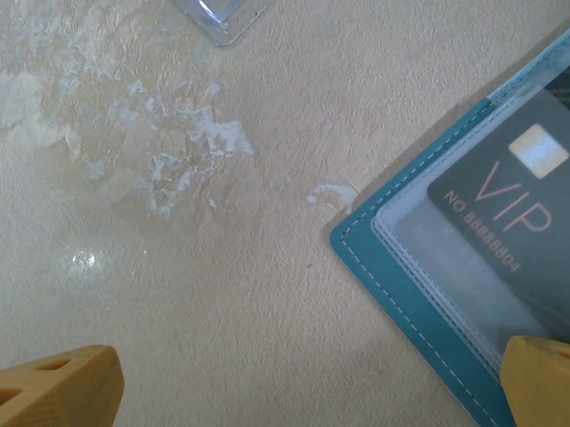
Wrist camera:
Cropping away the half of the image without the part of the card holder located at column 491, row 243, which half would be kept, right or left?
Right
Which thirds line could the card holder located at column 491, row 243 reach without crossing the centre of the frame: right or left?
Right
